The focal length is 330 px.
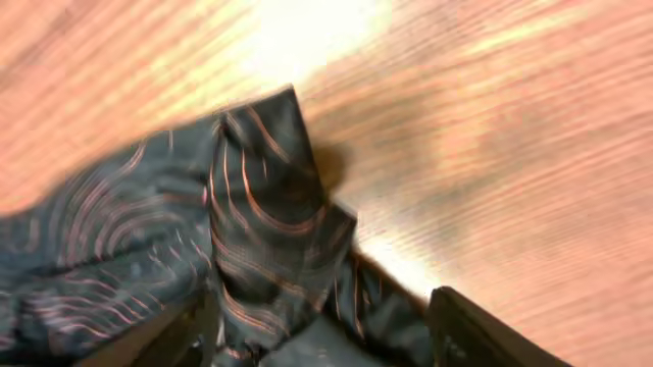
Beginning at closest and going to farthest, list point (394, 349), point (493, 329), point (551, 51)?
point (493, 329) → point (551, 51) → point (394, 349)

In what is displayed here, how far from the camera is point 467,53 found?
0.17m

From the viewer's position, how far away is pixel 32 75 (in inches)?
7.50

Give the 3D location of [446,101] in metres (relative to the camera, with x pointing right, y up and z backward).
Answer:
(0.064, 0.042, -0.173)

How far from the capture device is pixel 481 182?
18.5cm

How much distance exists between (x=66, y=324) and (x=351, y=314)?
0.21 meters

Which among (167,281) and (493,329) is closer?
(493,329)

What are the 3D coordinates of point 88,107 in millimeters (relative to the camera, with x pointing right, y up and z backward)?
(-139, 44, -193)

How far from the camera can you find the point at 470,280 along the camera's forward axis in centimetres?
20.4

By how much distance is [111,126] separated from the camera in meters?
0.20

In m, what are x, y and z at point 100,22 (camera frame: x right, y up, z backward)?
(-0.121, 0.086, -0.178)

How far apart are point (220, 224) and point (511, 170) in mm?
162

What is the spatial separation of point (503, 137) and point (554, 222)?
0.199ft

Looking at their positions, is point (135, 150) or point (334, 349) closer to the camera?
point (135, 150)

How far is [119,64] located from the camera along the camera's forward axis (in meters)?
0.18

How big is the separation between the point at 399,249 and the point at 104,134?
0.19 m

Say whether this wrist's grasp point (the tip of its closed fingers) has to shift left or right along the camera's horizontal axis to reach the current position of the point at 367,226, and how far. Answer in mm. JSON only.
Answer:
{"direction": "right", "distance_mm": 27}

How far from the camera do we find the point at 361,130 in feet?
0.60

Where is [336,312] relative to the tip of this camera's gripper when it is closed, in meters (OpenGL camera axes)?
(0.008, -0.050, -0.120)

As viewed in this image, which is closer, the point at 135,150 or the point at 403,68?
the point at 403,68

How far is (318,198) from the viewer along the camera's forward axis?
190 millimetres

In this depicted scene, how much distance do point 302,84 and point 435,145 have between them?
79mm

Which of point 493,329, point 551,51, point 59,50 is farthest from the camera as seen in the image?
point 59,50

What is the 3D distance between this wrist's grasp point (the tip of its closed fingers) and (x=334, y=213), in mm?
102

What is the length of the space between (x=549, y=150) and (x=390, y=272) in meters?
0.11

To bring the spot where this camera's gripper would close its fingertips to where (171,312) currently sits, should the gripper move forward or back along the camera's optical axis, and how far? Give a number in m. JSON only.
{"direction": "back", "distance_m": 0.022}

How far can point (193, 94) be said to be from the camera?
18.5 cm
